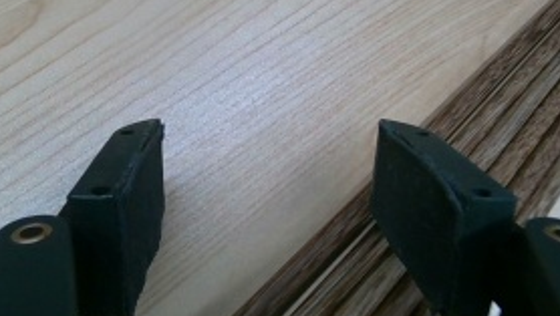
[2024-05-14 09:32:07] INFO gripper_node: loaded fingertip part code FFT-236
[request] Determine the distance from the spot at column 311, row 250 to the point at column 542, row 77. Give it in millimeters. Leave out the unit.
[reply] 90
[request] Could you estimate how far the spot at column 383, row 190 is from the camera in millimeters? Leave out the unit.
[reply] 94
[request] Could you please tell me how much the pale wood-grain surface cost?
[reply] I'm sorry, but the photo doesn't show what that surface cost.
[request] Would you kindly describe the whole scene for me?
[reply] Two dark gripper fingers reach in from the lower left and lower right, with an open gap between them. Behind them is a pale surface with a fine wood grain, and a darker brown, grooved wood-grain section runs diagonally along the right side.
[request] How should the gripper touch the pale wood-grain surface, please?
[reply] Lightly, without scraping it.
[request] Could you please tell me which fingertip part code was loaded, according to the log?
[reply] It was FFT-236.
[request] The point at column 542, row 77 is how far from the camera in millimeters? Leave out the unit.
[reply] 140
